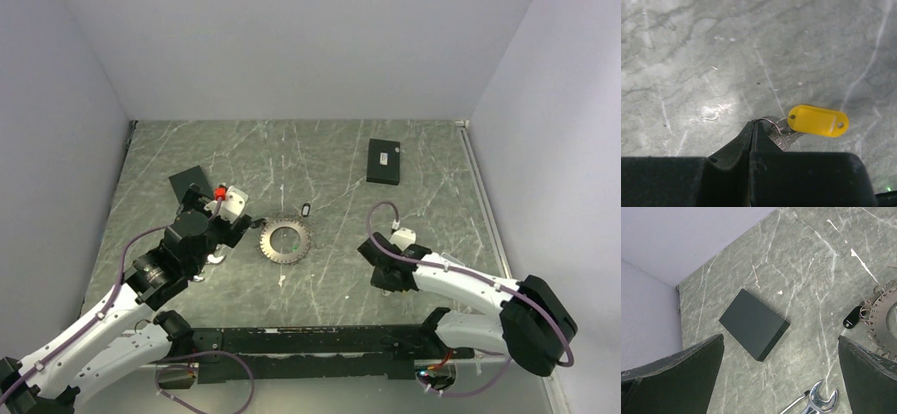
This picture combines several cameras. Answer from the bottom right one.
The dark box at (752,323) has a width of 9.9 cm.
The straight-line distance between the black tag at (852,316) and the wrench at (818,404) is 16.2 cm.
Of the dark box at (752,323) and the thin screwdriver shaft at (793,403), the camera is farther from the dark box.
